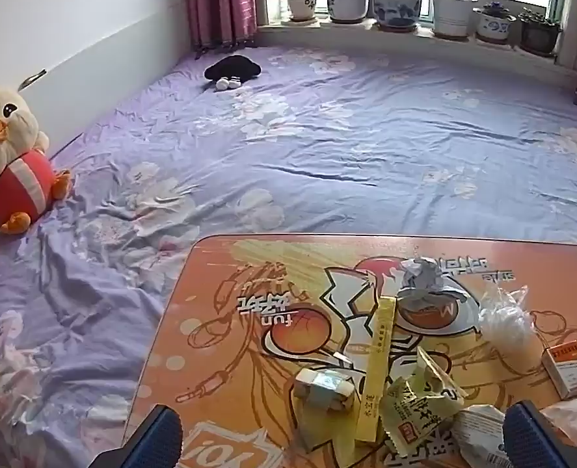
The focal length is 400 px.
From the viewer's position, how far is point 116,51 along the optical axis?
1.451 meters

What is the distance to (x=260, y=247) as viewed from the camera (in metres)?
0.485

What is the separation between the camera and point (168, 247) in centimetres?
89.7

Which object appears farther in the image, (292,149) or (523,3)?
(523,3)

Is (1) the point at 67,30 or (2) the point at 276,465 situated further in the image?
(1) the point at 67,30

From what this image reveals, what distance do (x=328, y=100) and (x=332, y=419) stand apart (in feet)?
4.153

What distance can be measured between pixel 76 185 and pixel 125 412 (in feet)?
2.578

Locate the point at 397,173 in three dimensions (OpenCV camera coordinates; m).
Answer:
(0.283, -0.165, 1.021)

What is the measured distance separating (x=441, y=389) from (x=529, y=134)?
4.019 feet

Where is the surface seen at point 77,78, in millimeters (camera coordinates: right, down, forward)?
(-824, -622, 1309)

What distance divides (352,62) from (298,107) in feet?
1.572

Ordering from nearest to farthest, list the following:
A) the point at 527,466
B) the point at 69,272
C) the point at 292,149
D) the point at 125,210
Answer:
the point at 527,466 → the point at 69,272 → the point at 125,210 → the point at 292,149

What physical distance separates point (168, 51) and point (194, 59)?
5.48 inches

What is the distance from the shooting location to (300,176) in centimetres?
104.0

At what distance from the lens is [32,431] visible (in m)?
0.546

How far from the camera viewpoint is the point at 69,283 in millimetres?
816

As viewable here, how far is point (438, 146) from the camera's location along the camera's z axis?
1114 mm

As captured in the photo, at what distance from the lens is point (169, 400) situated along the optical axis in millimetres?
335

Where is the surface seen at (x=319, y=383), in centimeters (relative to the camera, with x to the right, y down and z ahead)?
(2.3, 12.1, 30.7)

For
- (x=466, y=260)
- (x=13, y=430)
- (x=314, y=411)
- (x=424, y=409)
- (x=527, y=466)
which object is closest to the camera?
(x=527, y=466)

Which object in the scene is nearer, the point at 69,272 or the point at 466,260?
the point at 466,260

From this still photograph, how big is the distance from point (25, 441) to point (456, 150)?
50.69 inches

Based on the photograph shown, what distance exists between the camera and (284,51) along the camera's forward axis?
1814 millimetres
